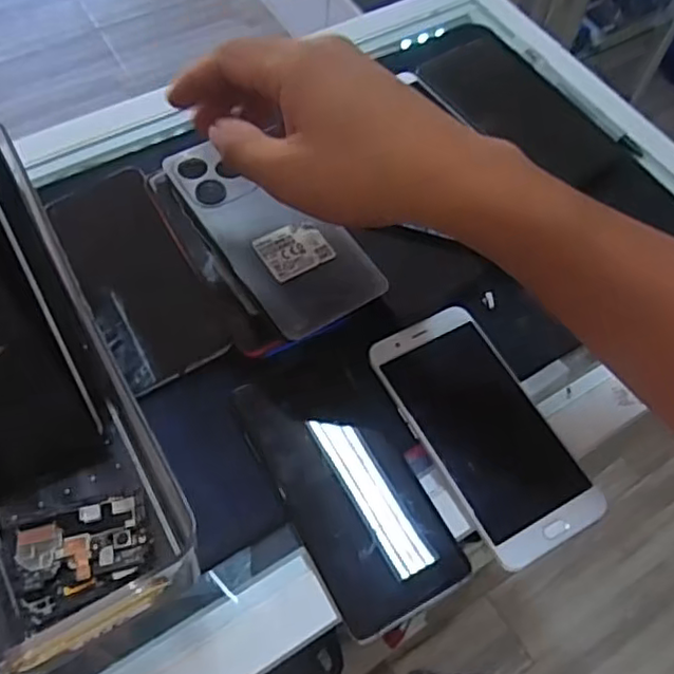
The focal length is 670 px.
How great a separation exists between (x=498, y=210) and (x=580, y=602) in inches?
50.81

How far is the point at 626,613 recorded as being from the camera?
1338mm

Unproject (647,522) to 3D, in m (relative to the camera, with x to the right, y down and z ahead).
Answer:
(0.637, 0.381, 1.375)

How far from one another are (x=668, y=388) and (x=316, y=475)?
0.617ft

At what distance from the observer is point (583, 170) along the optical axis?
501 mm

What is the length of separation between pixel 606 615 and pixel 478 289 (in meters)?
1.16

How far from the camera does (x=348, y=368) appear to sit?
40.9 cm

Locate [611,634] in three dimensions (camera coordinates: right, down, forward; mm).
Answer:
(545, 591, 1331)

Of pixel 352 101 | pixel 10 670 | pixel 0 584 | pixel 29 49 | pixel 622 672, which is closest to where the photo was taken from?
pixel 10 670

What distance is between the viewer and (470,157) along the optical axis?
293mm

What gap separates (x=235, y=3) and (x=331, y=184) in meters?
2.07

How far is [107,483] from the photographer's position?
367 millimetres

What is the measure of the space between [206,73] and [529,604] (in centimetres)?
127.0

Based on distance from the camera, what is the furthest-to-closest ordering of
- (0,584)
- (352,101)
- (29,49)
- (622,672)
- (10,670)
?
(29,49) > (622,672) > (0,584) > (352,101) > (10,670)

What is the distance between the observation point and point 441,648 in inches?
51.31

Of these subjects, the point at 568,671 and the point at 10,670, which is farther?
the point at 568,671

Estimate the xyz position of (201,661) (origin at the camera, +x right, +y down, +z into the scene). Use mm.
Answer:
(-68, 162, 334)

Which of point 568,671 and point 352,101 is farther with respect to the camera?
point 568,671

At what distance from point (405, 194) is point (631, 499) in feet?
4.22

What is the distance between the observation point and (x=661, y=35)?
1.37 meters

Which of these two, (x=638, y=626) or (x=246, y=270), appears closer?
(x=246, y=270)

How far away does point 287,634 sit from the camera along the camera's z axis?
34.3 cm

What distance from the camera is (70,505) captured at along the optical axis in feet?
1.18
